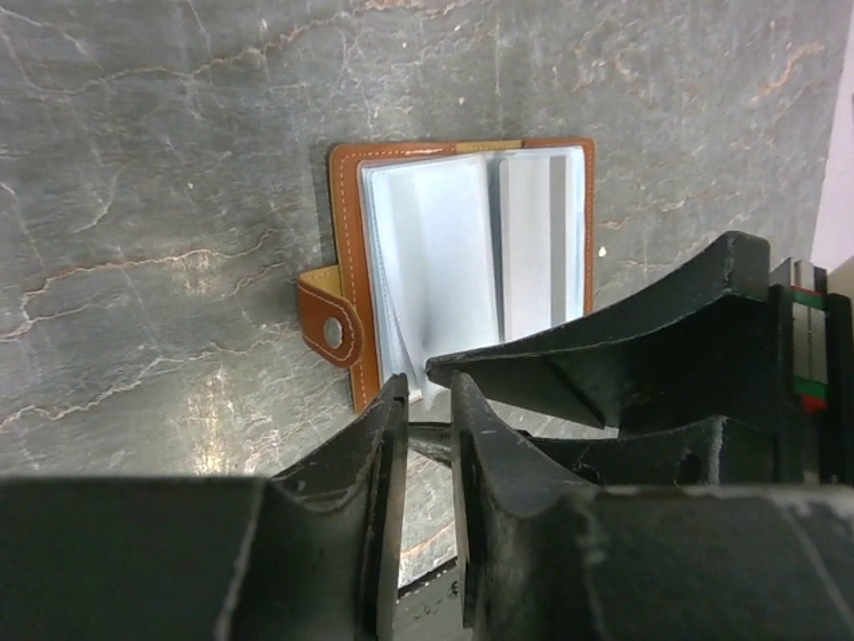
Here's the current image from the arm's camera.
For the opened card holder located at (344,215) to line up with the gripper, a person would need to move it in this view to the right.
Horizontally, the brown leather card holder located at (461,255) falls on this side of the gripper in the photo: right
